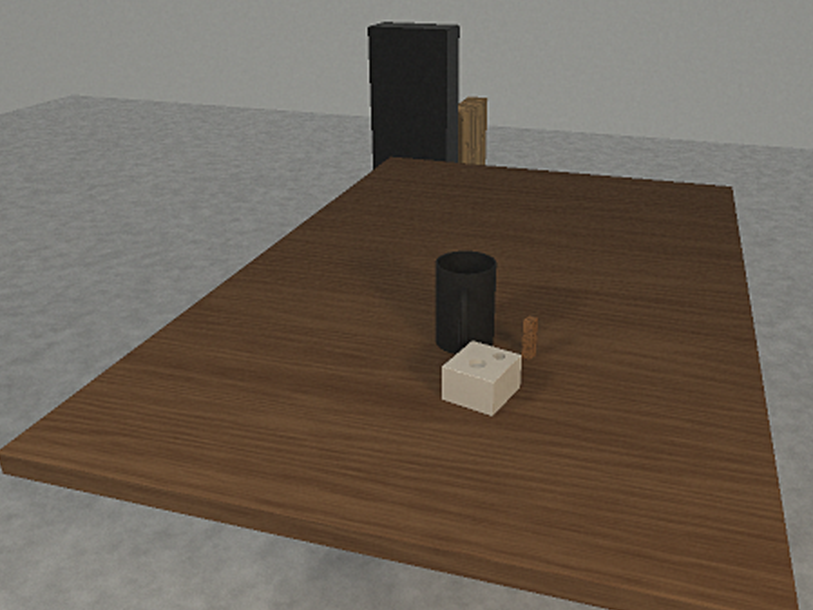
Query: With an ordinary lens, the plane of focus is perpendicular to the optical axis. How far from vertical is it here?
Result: 26°
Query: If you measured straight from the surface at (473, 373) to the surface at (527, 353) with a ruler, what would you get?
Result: 12.7 centimeters
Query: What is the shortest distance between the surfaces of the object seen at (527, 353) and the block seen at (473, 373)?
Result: 6.0 centimeters
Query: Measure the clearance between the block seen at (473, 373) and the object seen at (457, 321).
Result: 0.9 centimeters
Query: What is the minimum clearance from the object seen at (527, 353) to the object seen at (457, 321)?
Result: 4.3 centimeters
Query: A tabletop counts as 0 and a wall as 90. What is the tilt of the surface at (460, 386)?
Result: 90°
